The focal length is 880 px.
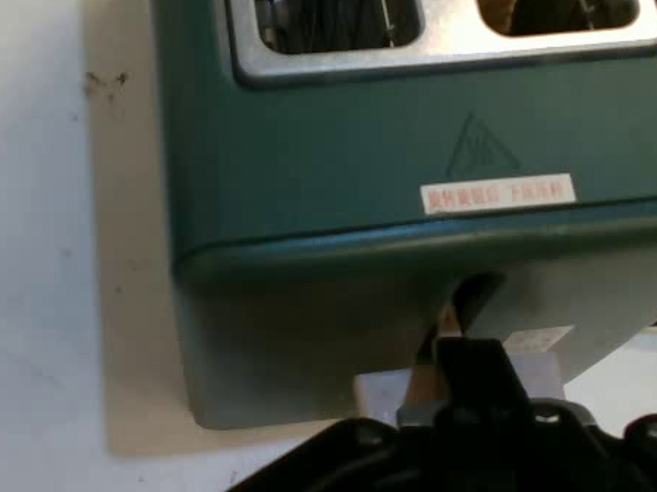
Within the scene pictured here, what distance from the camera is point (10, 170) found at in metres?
0.346

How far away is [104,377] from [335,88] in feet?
0.576

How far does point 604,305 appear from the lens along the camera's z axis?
0.724 feet

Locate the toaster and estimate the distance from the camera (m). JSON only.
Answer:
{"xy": [430, 148], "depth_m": 0.181}

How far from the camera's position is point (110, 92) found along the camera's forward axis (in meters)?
0.364

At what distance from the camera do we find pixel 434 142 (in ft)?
0.595

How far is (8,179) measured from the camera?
345 millimetres

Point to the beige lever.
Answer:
(386, 393)

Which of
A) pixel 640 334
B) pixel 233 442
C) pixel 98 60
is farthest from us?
pixel 98 60

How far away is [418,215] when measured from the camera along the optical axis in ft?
0.577

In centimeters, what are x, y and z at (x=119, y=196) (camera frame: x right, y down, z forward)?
(-8.2, -1.9, 34.6)

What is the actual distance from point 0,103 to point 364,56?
0.221 meters

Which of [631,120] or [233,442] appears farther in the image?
[233,442]

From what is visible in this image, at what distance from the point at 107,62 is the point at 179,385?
142 millimetres

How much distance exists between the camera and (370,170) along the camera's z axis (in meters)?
0.179

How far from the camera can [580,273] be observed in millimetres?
193

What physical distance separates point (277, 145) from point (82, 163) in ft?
0.630

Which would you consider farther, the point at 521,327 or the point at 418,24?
the point at 521,327

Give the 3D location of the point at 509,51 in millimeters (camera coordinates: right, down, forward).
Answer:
(38, -41, 189)
